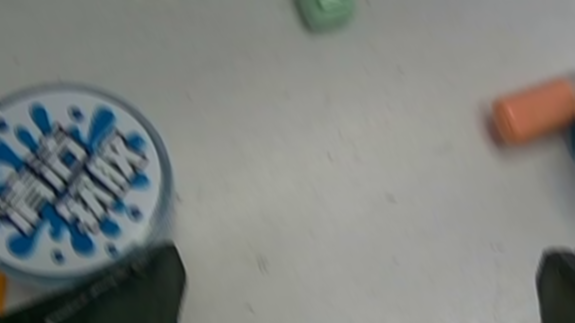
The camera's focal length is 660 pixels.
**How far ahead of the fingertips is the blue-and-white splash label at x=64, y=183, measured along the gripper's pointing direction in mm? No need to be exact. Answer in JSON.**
{"result_mm": 46}

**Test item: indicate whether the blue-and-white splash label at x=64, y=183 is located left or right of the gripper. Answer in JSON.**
{"result": "left"}

